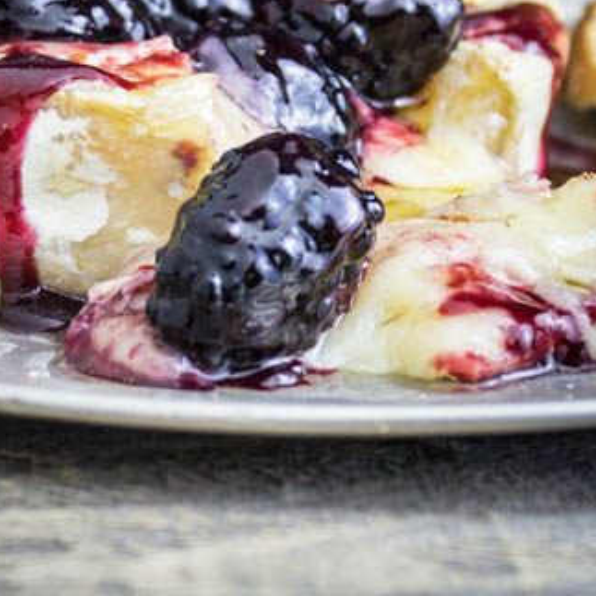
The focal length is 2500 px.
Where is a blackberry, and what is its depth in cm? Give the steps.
Pixel: (262, 255)
Endpoints: (187, 355), (336, 159)
Span in pixels = √((336 - 187)² + (355 - 159)²) = 246 px
Actual span ≈ 2.8 cm
Depth = focal length · actual span / span in pixels = 2500 · 2.8 / 246 = 28.5 cm
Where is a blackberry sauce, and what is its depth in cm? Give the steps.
Pixel: (4, 152)
Endpoints: (8, 56), (26, 329)
Span in pixels = √((26 - 8)² + (329 - 56)²) = 274 px
Actual span ≈ 3.4 cm
Depth = focal length · actual span / span in pixels = 2500 · 3.4 / 274 = 31.0 cm
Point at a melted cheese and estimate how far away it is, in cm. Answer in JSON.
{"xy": [502, 286], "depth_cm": 29.5}
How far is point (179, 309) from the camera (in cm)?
28.4
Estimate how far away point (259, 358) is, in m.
0.288
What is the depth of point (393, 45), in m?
0.337
